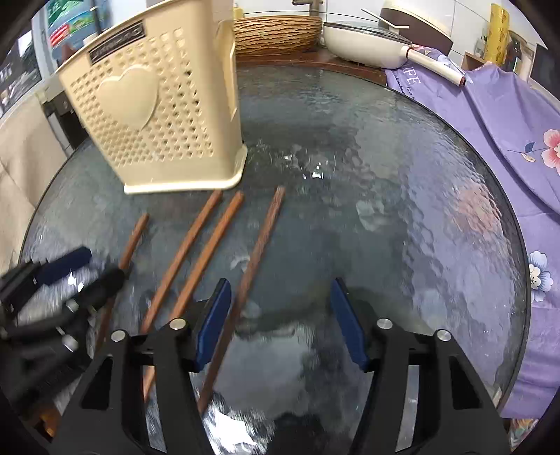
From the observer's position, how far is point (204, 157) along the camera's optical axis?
0.154 m

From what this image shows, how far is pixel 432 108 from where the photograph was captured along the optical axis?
0.404 meters

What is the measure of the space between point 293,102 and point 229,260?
0.842ft

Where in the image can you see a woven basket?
(276,31)

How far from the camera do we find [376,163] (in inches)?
7.84

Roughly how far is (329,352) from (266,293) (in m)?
0.054

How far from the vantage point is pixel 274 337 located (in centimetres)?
11.4

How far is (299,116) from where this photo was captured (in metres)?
0.257

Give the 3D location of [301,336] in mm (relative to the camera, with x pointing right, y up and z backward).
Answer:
(13, -65, -114)

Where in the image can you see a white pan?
(364, 42)

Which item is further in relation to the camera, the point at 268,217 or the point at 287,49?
the point at 287,49

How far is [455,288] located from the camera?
0.121 m

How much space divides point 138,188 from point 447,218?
0.998 feet

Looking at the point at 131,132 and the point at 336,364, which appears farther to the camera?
the point at 131,132

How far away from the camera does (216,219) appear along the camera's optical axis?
0.164m

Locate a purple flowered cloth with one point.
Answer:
[490, 116]

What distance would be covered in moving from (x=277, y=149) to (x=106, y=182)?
21.9 cm

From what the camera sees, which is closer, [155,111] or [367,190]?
[155,111]

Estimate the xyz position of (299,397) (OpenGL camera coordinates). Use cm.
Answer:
(1.1, -9.6, -9.2)

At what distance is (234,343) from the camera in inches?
4.40

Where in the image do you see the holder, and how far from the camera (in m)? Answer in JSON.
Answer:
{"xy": [151, 104], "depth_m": 0.109}
